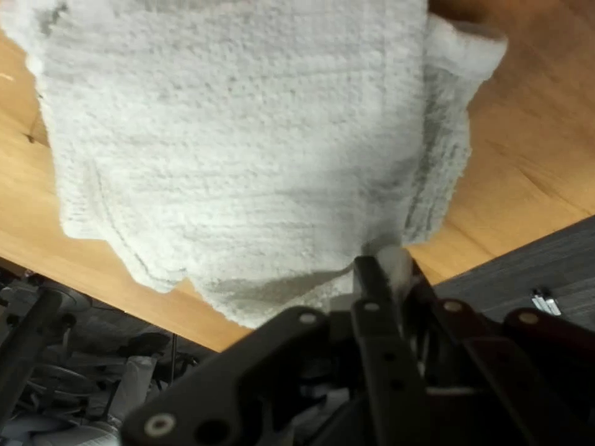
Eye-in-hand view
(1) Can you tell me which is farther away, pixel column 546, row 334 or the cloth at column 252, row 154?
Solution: The more distant is the cloth at column 252, row 154.
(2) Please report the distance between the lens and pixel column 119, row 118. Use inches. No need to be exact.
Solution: I'd estimate 6 in.
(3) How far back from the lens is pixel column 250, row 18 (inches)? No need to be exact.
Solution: It's roughly 5 in from the lens.
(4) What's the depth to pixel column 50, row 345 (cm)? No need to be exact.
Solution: Depth: 280 cm.
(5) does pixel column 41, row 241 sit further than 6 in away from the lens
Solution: Yes
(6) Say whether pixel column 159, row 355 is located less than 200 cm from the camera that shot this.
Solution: No
